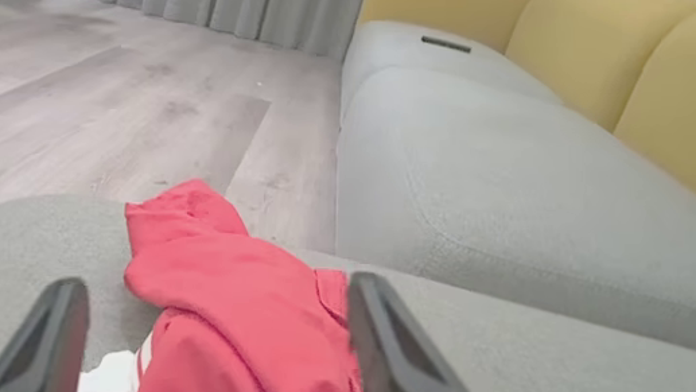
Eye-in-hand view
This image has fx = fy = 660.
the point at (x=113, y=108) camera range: 1.94 m
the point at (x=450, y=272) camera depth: 0.74 m
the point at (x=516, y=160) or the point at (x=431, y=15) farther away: the point at (x=431, y=15)
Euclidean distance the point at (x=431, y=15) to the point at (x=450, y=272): 2.45 m
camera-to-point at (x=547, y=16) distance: 2.56 m
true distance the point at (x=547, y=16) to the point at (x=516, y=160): 1.73 m
